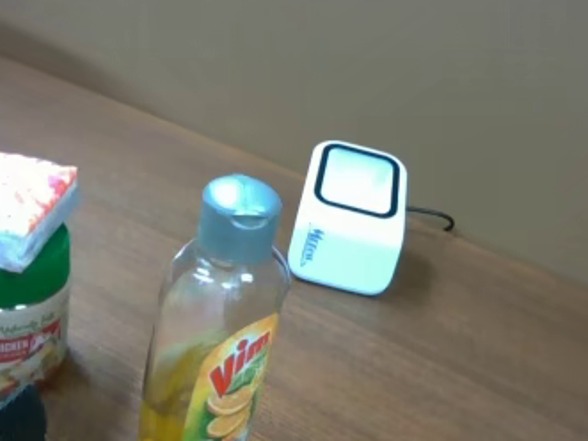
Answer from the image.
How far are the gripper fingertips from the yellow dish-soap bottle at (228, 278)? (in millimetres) 136 millimetres
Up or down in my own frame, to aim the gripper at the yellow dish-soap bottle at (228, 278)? down
